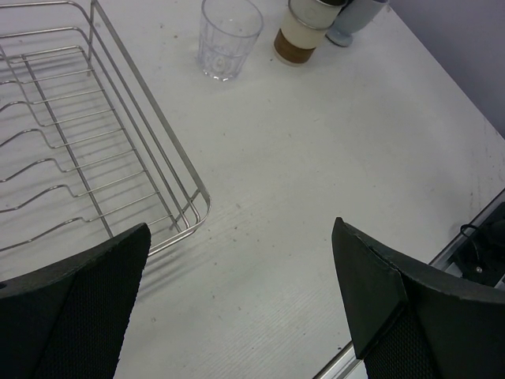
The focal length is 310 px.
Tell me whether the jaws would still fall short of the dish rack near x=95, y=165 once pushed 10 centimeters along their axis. Yes.
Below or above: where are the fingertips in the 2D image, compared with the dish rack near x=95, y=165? Below.
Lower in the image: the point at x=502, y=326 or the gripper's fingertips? The point at x=502, y=326.
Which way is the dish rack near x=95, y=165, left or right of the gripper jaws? Left.
